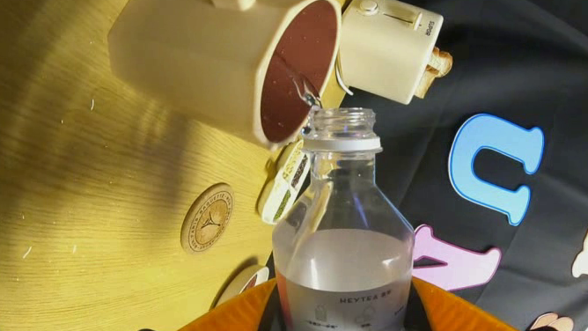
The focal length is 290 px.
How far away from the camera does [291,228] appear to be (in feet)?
0.36

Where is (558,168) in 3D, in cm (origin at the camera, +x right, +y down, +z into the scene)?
(79.9, 1.6, 61.0)

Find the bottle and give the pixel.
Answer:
[342,272]

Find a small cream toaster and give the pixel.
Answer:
[388,46]

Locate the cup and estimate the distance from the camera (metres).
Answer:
[228, 56], 0.087 metres

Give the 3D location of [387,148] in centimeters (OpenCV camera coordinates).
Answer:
(24.7, -5.2, 73.4)

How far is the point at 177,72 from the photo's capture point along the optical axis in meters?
0.10

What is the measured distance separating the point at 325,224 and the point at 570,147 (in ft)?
3.28

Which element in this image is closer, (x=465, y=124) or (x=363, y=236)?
(x=363, y=236)

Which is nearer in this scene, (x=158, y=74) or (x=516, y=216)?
(x=158, y=74)

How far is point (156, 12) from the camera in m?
0.10

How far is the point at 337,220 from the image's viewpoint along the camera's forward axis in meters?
0.10

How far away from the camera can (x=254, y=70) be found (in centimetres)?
8.3

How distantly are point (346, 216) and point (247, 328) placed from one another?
6.5 centimetres

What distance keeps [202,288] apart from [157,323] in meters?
0.09

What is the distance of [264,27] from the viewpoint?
8.2 cm

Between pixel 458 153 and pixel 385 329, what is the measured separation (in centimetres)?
72.8

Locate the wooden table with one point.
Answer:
(43, 166)

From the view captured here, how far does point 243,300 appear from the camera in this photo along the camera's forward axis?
0.389ft

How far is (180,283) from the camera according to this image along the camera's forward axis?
273 millimetres

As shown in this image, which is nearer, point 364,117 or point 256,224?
point 364,117
